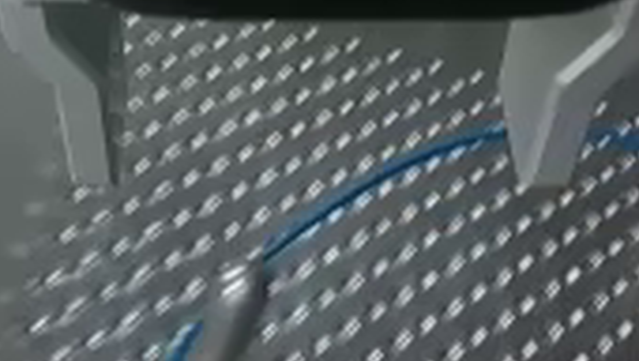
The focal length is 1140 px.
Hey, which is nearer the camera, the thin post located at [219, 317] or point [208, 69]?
The thin post located at [219, 317].

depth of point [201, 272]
About 42.5cm.

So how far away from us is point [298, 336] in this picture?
About 42.0cm.

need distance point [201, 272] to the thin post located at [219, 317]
About 18.4cm.

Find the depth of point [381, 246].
About 45.7cm.

